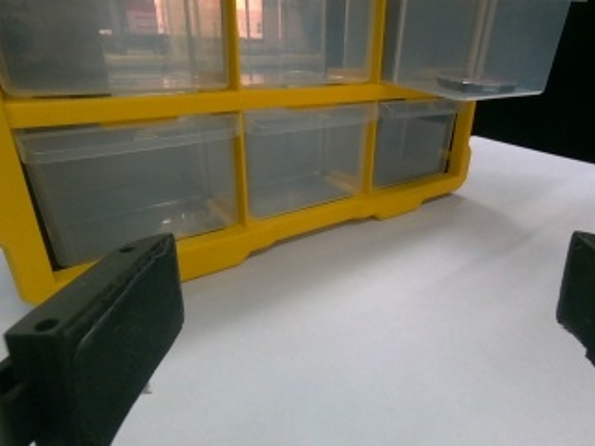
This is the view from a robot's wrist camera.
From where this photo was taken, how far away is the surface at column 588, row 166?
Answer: 0.533 m.
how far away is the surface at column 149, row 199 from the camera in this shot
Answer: 0.262 m.
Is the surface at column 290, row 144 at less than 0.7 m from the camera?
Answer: Yes.
